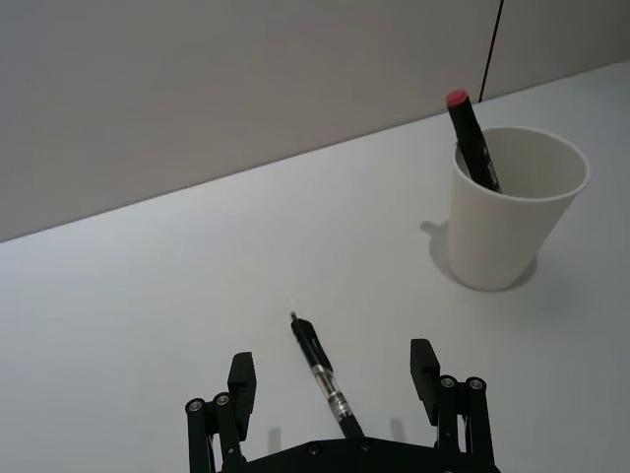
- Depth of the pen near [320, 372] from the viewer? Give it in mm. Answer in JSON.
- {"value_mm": 280}
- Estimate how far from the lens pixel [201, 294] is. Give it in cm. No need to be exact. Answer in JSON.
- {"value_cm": 35}
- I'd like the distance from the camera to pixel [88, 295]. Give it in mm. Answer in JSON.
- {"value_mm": 352}
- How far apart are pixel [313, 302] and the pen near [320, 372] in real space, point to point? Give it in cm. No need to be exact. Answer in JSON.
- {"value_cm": 7}
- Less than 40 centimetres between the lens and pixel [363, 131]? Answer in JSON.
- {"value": false}
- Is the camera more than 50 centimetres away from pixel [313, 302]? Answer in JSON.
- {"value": false}
